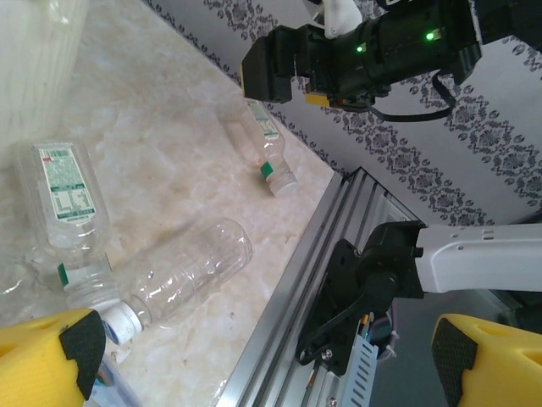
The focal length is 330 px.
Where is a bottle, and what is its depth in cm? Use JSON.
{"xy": [187, 269], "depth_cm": 35.2}
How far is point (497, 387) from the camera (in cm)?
7.0
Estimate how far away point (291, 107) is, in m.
0.674
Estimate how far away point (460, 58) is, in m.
0.240
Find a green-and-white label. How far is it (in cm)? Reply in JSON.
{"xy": [70, 197], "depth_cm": 28.8}
